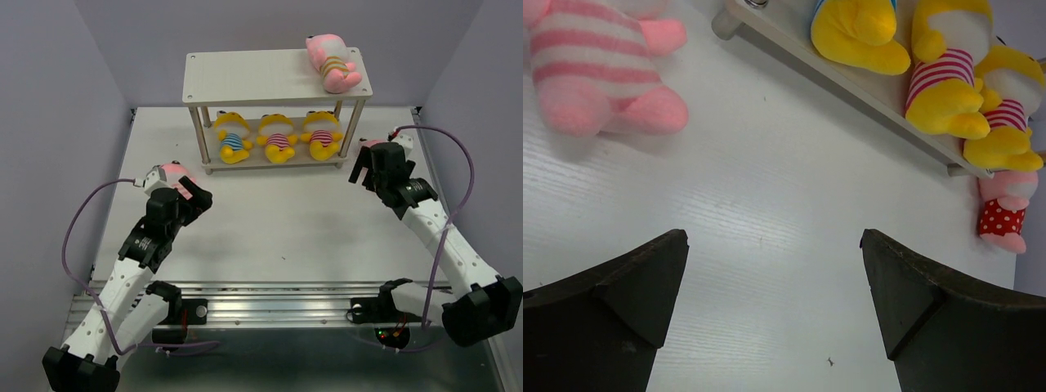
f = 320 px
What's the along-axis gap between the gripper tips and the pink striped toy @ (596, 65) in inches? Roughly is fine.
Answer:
Still 4 inches.
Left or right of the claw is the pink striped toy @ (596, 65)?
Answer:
My answer: left.
